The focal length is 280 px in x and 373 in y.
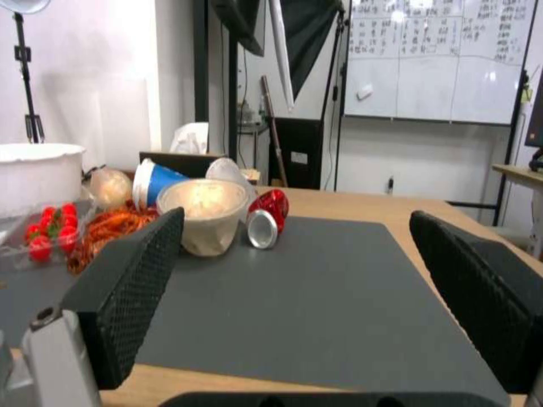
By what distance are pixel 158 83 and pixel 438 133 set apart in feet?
9.426

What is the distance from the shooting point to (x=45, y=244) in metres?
0.397

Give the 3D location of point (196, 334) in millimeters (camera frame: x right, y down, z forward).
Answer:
(-82, 103, 301)

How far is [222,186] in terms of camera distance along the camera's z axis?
575mm

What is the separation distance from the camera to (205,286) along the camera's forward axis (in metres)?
0.378

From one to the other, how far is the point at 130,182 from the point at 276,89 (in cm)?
237.5

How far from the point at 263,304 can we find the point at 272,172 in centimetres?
266.9

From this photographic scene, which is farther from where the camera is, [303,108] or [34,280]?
[303,108]

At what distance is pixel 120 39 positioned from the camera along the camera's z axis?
830 mm

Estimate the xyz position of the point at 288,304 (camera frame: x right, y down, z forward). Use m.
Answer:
(0.021, 0.092, 0.353)

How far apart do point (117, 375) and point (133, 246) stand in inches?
1.06

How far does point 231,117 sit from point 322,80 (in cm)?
158.8

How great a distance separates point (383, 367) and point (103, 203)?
58.8cm

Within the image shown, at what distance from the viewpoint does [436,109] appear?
2460 millimetres

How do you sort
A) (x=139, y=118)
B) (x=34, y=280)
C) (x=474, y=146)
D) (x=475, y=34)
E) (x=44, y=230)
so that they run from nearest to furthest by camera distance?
(x=34, y=280) < (x=44, y=230) < (x=139, y=118) < (x=475, y=34) < (x=474, y=146)

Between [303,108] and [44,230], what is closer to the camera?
[44,230]

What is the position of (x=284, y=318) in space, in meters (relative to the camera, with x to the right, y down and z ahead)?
(0.015, 0.099, 0.328)

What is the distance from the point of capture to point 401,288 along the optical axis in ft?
1.295

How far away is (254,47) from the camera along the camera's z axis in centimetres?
141.2

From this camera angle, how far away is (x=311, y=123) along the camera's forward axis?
9.169 ft

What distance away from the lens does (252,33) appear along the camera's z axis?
114.9 cm

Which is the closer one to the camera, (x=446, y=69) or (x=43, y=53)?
(x=43, y=53)

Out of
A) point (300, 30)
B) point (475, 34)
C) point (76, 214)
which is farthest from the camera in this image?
point (475, 34)
